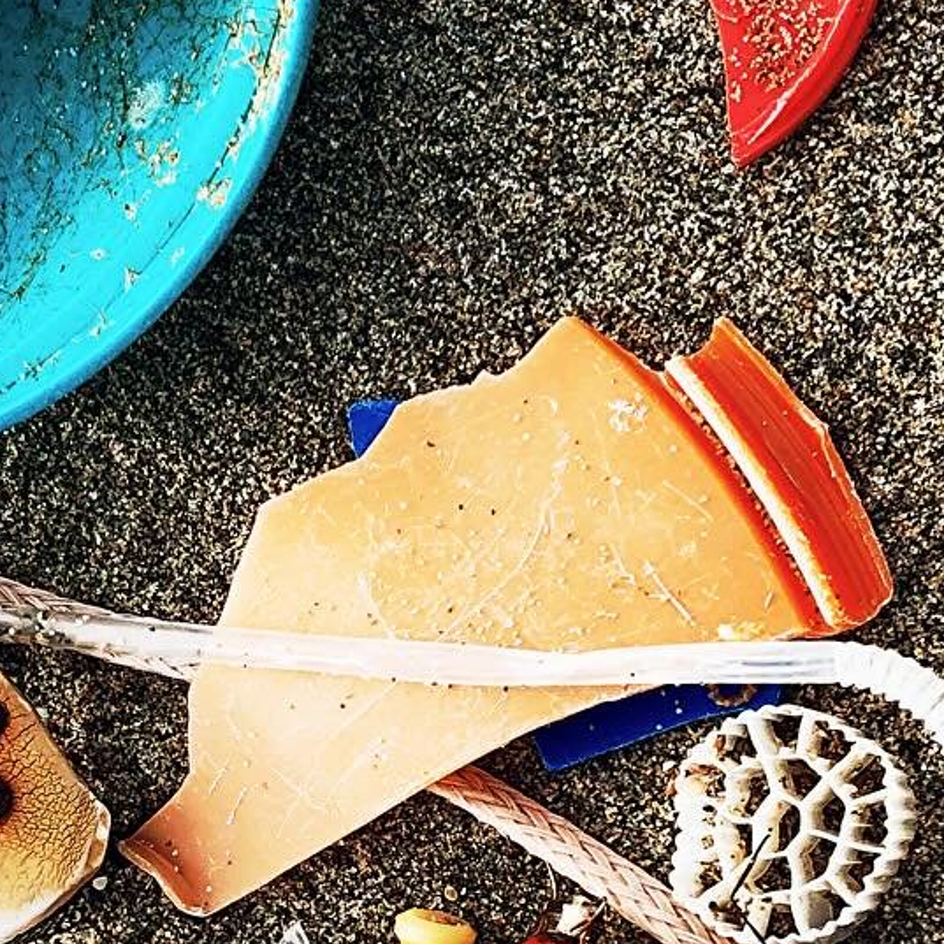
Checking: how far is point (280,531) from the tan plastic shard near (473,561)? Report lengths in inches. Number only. 0.8
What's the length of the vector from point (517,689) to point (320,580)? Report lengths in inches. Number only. 1.0
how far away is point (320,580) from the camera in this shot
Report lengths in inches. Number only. 11.3
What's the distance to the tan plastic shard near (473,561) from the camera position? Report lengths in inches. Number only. 11.1
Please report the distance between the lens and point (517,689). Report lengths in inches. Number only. 11.1
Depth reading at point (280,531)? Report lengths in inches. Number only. 11.4
